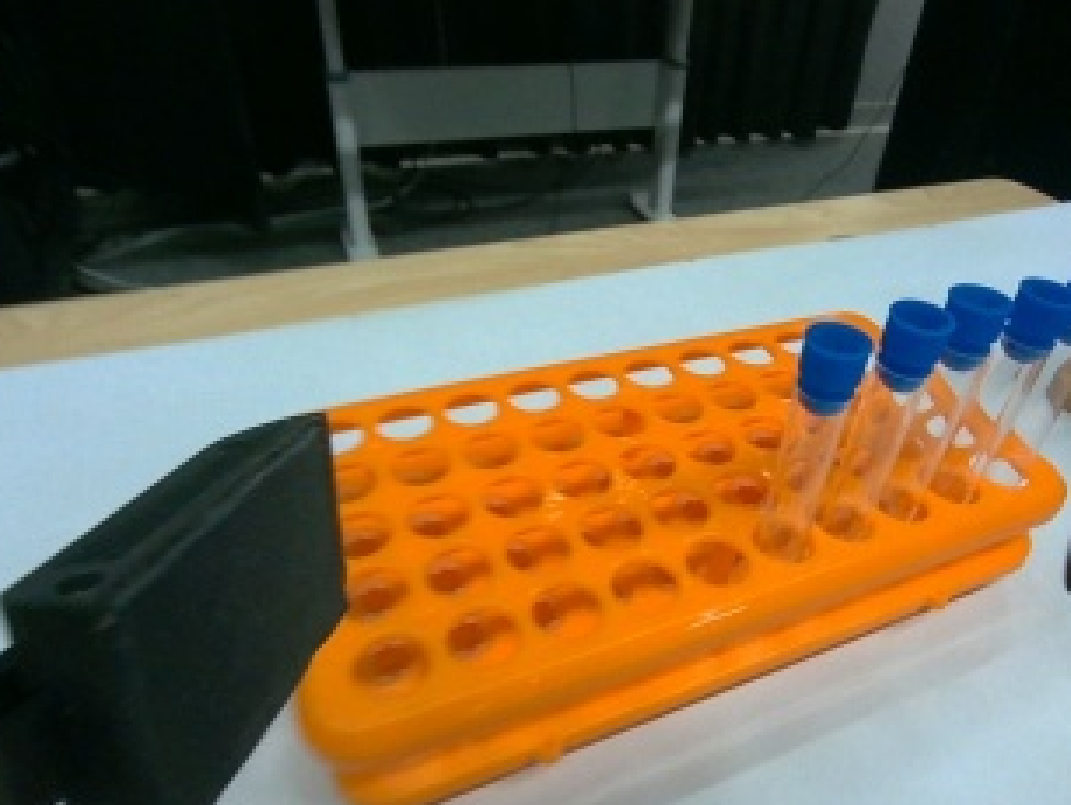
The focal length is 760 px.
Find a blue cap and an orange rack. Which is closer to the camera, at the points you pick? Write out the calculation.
Blue cap: pixel (838, 344), depth: about 17.8 cm
Orange rack: pixel (568, 596), depth: about 20.3 cm
Depths: 17.8 < 20.3
Answer: blue cap
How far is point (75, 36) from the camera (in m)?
1.439
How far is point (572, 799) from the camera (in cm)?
20.5
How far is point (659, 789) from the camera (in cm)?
21.0
